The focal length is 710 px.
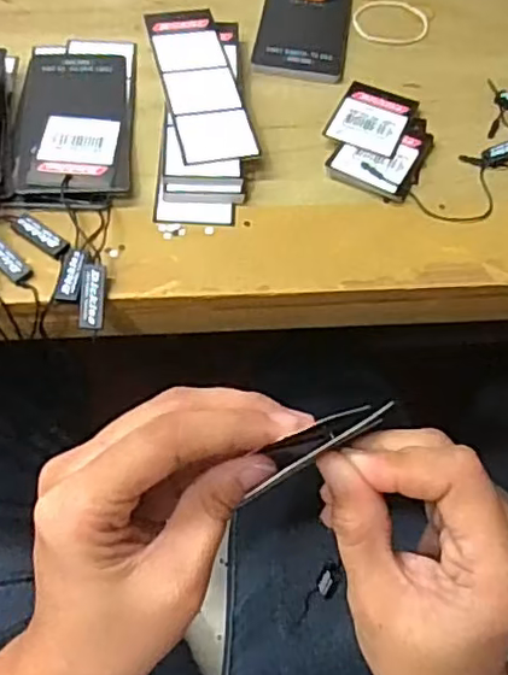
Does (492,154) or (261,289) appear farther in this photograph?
(492,154)

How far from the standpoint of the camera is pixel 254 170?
1.161ft

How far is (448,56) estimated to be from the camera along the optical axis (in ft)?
1.345

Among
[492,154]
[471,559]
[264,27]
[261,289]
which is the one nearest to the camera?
[471,559]

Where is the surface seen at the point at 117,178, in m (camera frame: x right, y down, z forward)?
(-0.063, -0.073, 0.334)

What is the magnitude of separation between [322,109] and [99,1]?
155 millimetres

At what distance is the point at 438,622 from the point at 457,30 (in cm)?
35.0

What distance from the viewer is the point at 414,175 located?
1.165ft

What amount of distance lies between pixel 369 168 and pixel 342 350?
9.89 inches

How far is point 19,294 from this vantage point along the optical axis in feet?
1.005

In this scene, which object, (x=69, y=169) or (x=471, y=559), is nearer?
(x=471, y=559)

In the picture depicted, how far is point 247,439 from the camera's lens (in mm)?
206

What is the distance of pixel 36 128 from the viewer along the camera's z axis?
350mm

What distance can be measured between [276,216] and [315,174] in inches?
1.35

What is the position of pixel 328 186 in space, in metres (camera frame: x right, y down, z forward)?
(0.037, -0.074, 0.350)

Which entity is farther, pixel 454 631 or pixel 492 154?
pixel 492 154

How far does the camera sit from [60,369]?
1.640ft

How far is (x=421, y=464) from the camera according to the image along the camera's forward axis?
20.7 centimetres

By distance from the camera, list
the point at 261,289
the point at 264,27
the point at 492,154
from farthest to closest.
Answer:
the point at 264,27 → the point at 492,154 → the point at 261,289

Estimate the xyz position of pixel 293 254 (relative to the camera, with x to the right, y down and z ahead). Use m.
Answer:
(0.018, -0.038, 0.327)

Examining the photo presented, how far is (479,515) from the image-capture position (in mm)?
199

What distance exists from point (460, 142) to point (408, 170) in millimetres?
42

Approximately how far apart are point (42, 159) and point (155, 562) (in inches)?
8.09
